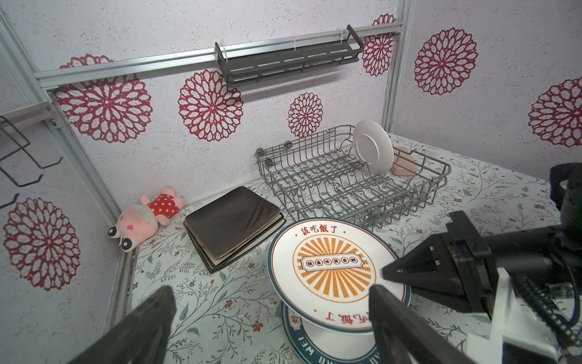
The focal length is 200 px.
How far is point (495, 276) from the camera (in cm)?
18.7
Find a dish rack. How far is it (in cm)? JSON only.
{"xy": [322, 183], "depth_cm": 71.2}
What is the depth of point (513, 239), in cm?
20.1
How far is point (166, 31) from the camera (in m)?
0.541
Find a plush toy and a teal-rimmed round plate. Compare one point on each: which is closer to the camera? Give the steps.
Plush toy: at (134, 229), depth: about 56.2 cm
Teal-rimmed round plate: at (314, 342), depth: about 32.8 cm
Comparison: 32.8 < 56.2
Closer to the camera: teal-rimmed round plate
